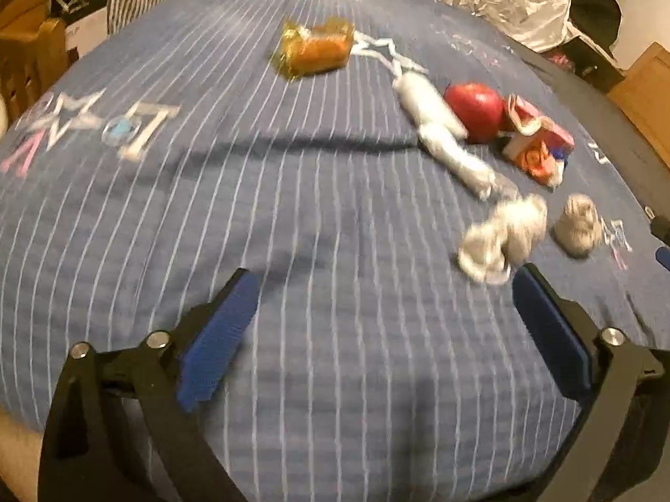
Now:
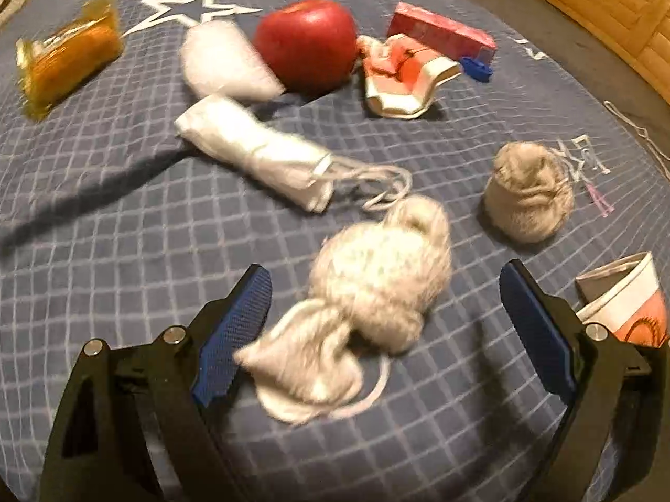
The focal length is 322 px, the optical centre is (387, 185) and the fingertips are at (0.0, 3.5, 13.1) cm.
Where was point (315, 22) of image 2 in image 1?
[486, 103]
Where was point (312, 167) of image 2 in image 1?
[487, 176]
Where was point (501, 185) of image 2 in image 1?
[566, 214]
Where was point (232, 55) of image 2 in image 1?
[439, 104]
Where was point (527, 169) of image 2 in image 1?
[580, 207]
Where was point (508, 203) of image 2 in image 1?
[568, 225]
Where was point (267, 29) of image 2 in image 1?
[457, 95]
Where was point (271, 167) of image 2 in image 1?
[468, 171]
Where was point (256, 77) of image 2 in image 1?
[454, 122]
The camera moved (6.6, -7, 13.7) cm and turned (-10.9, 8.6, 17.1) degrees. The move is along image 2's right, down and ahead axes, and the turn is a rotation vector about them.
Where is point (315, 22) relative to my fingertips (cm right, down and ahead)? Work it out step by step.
Match in image 1: (486, 103)
Lens distortion: too large to triangulate
Estimated depth ≈ 18.8 cm
Right of the camera ≈ -4.7 cm
Down from the camera ≈ -10.6 cm
Offset = (right, down, depth) - fingertips = (-4.7, -10.6, 18.8) - (0.0, 3.5, 13.1) = (-4.7, -14.1, 5.7) cm
Would the fingertips close on that exact spot? no
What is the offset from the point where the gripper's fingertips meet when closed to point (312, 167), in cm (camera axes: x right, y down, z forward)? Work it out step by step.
Match in image 1: (487, 176)
Lens distortion: too large to triangulate
Estimated depth ≈ 13.8 cm
Right of the camera = (x - centre x) × depth / focal length = (312 - 387) × 13.8 / 322 = -3.2 cm
Down from the camera = (y - centre y) × depth / focal length = (167 - 185) × 13.8 / 322 = -0.8 cm
Offset = (right, down, depth) - fingertips = (-3.2, -0.8, 13.8) - (0.0, 3.5, 13.1) = (-3.2, -4.3, 0.7) cm
Would the fingertips close on that exact spot? no
